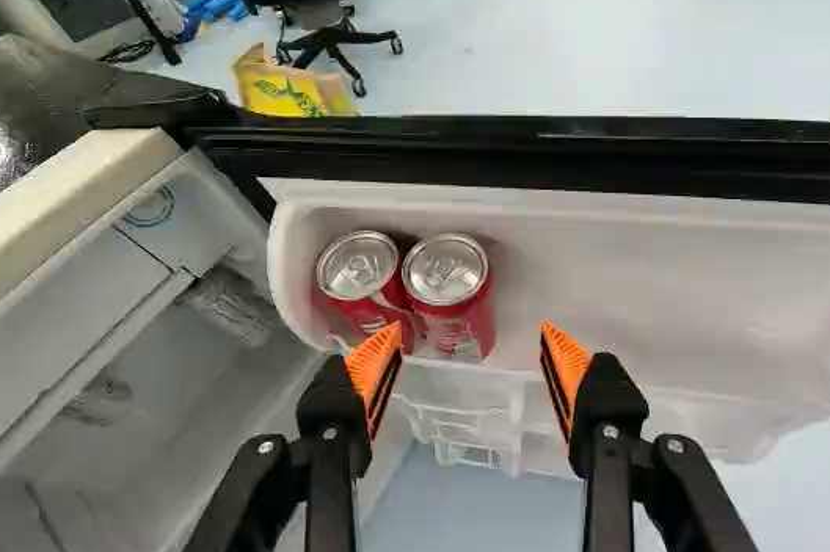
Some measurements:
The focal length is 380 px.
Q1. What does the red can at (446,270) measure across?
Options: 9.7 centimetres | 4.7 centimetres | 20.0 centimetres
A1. 4.7 centimetres

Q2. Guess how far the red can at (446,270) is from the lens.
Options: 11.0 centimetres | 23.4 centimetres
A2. 23.4 centimetres

